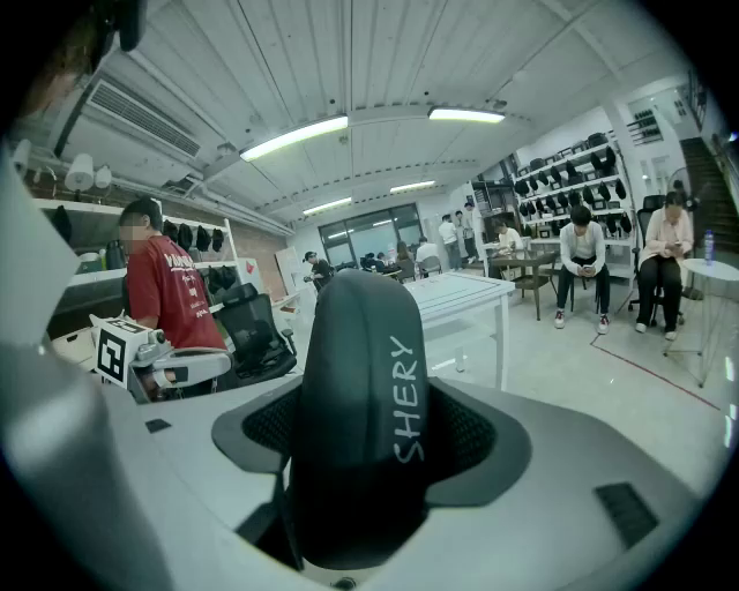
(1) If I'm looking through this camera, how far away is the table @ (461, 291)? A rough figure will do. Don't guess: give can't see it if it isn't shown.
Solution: 0.7 metres.
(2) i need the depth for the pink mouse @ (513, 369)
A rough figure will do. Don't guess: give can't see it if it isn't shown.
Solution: can't see it
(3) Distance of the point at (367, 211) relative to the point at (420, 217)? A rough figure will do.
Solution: 1.7 metres.
